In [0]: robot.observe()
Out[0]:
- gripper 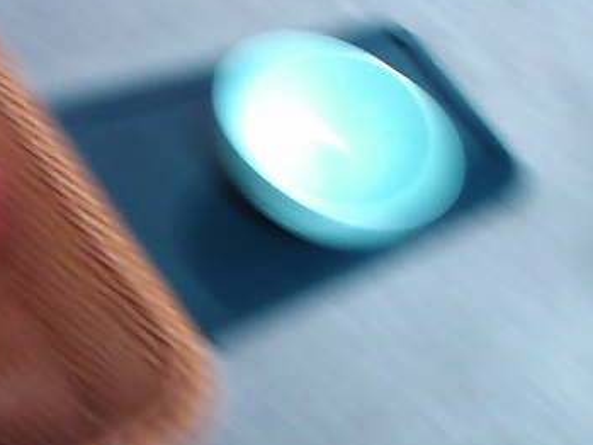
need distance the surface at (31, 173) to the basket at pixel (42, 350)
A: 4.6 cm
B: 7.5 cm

B

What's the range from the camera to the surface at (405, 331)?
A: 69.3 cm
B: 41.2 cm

B

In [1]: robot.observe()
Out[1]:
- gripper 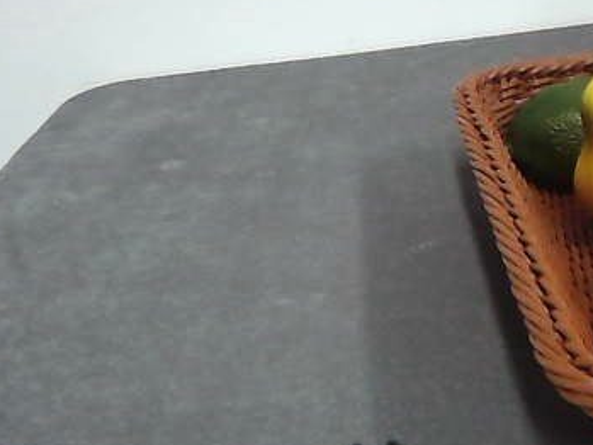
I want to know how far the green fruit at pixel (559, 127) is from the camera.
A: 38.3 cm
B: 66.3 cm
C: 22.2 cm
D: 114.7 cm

A

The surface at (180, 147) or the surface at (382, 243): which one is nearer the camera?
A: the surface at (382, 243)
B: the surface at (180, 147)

A

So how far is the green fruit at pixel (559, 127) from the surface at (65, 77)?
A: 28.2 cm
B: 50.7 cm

B

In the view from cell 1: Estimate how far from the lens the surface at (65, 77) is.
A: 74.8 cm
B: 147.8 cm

A

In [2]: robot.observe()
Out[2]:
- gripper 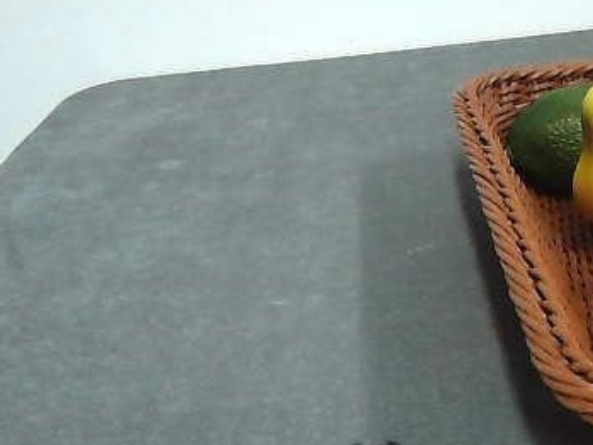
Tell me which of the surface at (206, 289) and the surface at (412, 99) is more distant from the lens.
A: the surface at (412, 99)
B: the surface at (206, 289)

A

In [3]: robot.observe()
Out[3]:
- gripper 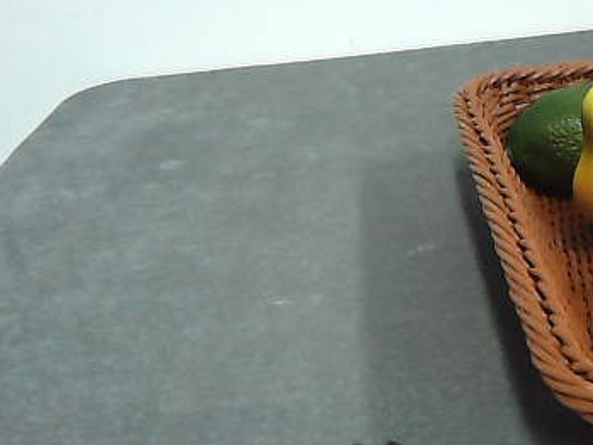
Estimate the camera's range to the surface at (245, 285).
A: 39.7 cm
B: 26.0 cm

A

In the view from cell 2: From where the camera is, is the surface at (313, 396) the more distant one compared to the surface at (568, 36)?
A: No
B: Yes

A

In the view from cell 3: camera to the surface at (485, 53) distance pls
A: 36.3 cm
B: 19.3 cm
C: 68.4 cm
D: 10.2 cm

C

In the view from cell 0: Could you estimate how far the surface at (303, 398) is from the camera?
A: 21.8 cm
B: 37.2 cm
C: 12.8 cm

B

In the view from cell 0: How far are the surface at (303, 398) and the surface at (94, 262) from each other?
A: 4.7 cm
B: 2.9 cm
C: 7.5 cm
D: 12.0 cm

D

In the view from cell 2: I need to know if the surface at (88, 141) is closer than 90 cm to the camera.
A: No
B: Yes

B

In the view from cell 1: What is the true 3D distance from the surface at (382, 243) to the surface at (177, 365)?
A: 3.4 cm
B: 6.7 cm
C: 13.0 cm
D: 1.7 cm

C

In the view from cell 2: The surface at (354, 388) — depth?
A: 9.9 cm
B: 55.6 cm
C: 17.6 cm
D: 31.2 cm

D

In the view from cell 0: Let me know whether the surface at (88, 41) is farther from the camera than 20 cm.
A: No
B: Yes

B

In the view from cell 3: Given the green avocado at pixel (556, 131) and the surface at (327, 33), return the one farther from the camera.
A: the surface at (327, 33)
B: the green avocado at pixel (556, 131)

A

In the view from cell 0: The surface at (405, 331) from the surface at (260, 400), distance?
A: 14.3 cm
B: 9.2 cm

B

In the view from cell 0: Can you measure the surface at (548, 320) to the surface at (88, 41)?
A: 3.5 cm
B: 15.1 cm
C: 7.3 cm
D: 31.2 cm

D

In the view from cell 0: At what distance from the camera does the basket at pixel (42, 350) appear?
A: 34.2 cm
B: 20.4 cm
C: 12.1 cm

A

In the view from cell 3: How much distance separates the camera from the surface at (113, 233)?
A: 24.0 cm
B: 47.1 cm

B

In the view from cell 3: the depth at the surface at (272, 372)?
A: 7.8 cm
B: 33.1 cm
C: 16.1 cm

B

